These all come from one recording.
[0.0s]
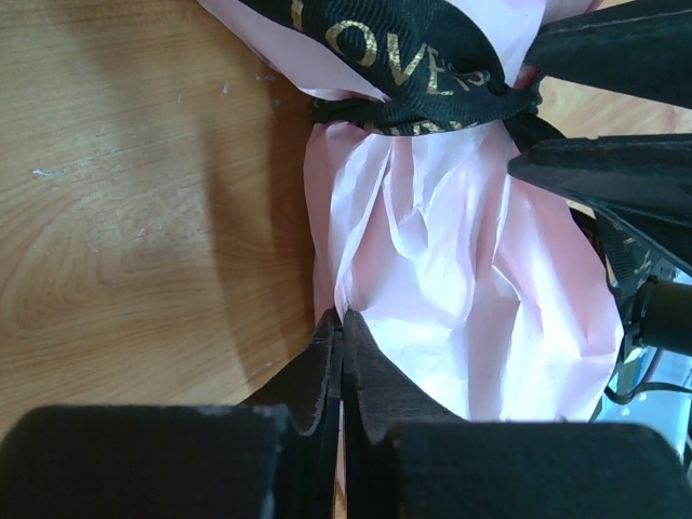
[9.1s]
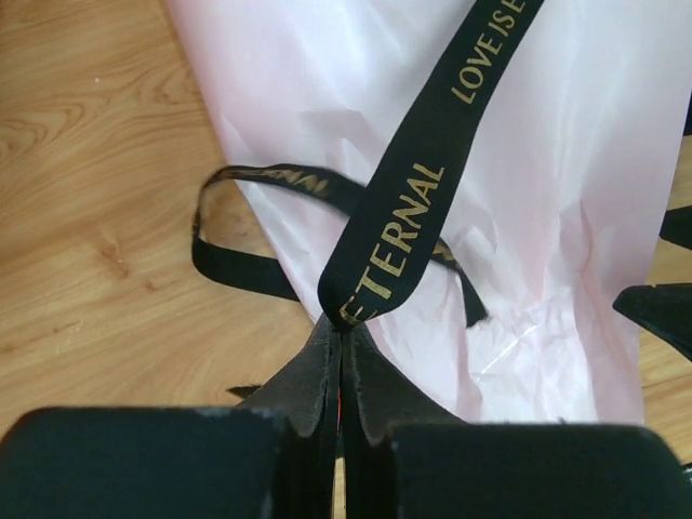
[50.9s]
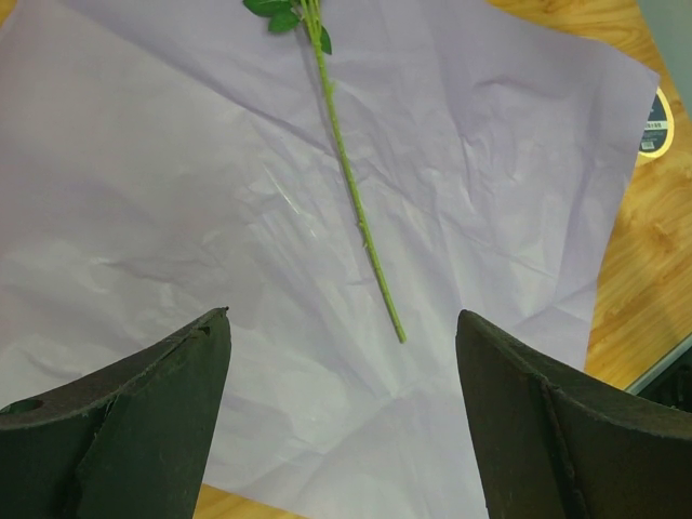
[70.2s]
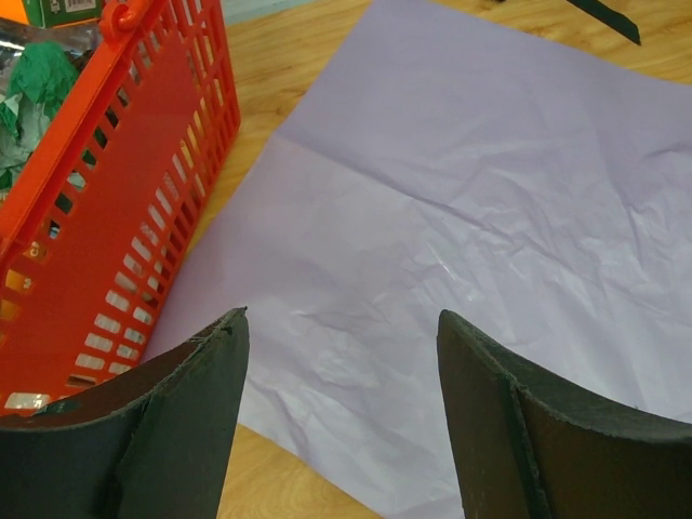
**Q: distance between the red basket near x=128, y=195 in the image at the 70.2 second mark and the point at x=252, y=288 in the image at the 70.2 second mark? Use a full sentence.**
The direct distance between the red basket near x=128, y=195 in the image at the 70.2 second mark and the point at x=252, y=288 in the image at the 70.2 second mark works out to 6.1 inches.

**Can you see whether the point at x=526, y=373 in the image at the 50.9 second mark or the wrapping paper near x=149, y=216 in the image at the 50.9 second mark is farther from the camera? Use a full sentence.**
When the point at x=526, y=373 in the image at the 50.9 second mark and the wrapping paper near x=149, y=216 in the image at the 50.9 second mark are compared by camera distance, the farther is the wrapping paper near x=149, y=216 in the image at the 50.9 second mark.

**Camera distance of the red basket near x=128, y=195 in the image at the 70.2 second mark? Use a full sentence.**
The range from the camera to the red basket near x=128, y=195 in the image at the 70.2 second mark is 12.7 inches.

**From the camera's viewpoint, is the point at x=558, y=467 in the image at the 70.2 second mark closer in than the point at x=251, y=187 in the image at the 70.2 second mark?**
Yes.

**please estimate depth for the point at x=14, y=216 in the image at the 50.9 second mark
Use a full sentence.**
From the lens, the point at x=14, y=216 in the image at the 50.9 second mark is about 11.5 inches away.

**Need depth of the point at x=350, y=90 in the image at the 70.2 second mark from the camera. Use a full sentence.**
The scene depth at the point at x=350, y=90 in the image at the 70.2 second mark is 21.0 inches.

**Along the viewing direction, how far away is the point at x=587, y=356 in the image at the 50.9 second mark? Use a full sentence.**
The point at x=587, y=356 in the image at the 50.9 second mark appears at a camera distance of 18.9 inches.

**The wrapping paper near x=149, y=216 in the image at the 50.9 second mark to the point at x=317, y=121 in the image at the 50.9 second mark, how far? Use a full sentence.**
The distance from the wrapping paper near x=149, y=216 in the image at the 50.9 second mark to the point at x=317, y=121 in the image at the 50.9 second mark is 6.4 inches.

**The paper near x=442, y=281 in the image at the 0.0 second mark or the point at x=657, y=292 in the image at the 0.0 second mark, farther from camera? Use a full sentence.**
As for the paper near x=442, y=281 in the image at the 0.0 second mark and the point at x=657, y=292 in the image at the 0.0 second mark, the farther away is the point at x=657, y=292 in the image at the 0.0 second mark.

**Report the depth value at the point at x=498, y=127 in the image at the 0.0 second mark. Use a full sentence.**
The point at x=498, y=127 in the image at the 0.0 second mark appears at a camera distance of 5.9 inches.

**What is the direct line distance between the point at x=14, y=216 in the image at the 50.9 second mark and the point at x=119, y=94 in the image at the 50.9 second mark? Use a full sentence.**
Going straight from the point at x=14, y=216 in the image at the 50.9 second mark to the point at x=119, y=94 in the image at the 50.9 second mark covers 4.5 inches.

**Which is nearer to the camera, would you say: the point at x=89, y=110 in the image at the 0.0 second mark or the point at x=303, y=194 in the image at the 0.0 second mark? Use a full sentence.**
Between the point at x=303, y=194 in the image at the 0.0 second mark and the point at x=89, y=110 in the image at the 0.0 second mark, the nearer to the camera turns out to be the point at x=89, y=110 in the image at the 0.0 second mark.

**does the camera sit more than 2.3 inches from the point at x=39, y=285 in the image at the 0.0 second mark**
Yes.

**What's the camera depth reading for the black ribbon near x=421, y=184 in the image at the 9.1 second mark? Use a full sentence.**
The black ribbon near x=421, y=184 in the image at the 9.1 second mark has a depth from the camera of 6.2 inches.

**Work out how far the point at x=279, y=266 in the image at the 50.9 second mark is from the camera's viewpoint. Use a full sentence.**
The camera is separated from the point at x=279, y=266 in the image at the 50.9 second mark by 14.3 inches.

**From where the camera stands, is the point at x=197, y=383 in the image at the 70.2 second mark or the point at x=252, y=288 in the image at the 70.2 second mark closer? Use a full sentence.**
For the point at x=197, y=383 in the image at the 70.2 second mark versus the point at x=252, y=288 in the image at the 70.2 second mark, closer to the camera is the point at x=197, y=383 in the image at the 70.2 second mark.

